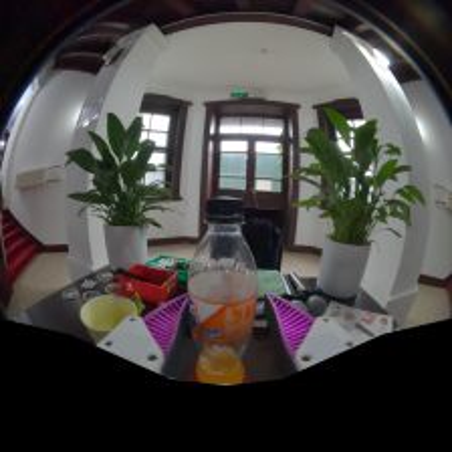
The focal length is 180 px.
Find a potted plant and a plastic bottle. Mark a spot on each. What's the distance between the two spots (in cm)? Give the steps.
Potted plant: pixel (356, 214), depth ≈ 37.6 cm
Plastic bottle: pixel (222, 273), depth ≈ 11.3 cm
Gap across the image ≈ 35.1 cm
Depth gap = 37.6 − 11.3 = 26.3 cm
Distance = √(gap across the image² + depth gap²) = √(35.1² + 26.3²) = 43.9 cm
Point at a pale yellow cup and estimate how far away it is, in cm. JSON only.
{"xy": [101, 313], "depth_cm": 19.8}
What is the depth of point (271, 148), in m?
3.384
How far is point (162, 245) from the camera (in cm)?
337.2
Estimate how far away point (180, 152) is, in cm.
323.0
